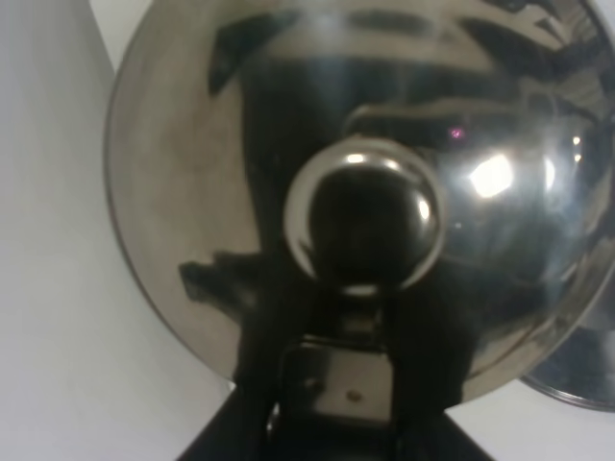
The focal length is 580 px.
depth to pixel (108, 16): 10.6 inches
lens-to-pixel (69, 293) distance: 13.2 inches
pixel (110, 21) depth from viewpoint: 10.6 inches
depth at pixel (64, 222): 12.9 inches
